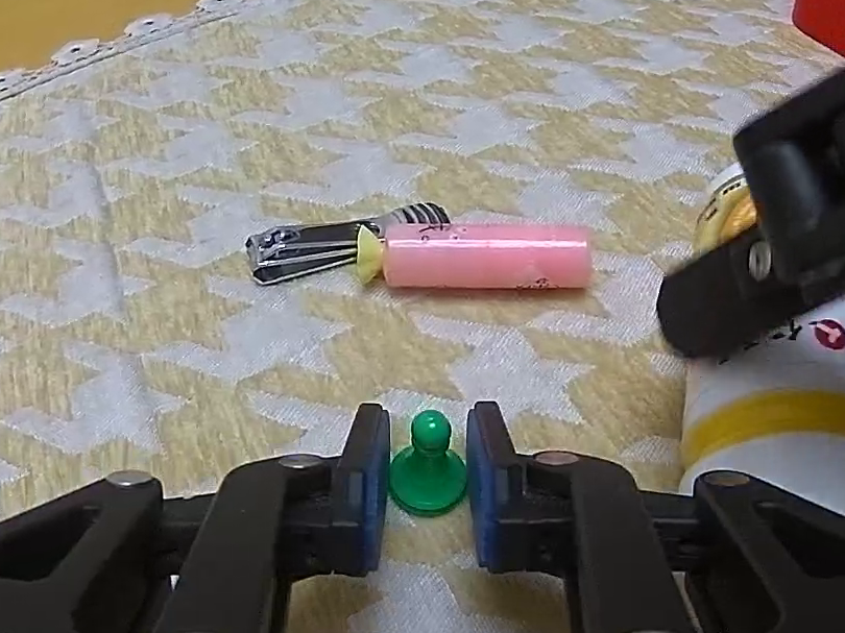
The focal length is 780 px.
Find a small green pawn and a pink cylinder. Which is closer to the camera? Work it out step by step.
Small green pawn: at (430, 477), depth: about 15.3 cm
Pink cylinder: at (424, 254), depth: about 20.0 cm
Comparison: 15.3 < 20.0
Answer: small green pawn
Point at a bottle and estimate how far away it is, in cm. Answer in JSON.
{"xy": [800, 410], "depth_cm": 12.1}
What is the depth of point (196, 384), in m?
0.186
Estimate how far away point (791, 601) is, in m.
0.063
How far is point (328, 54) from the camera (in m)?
0.298
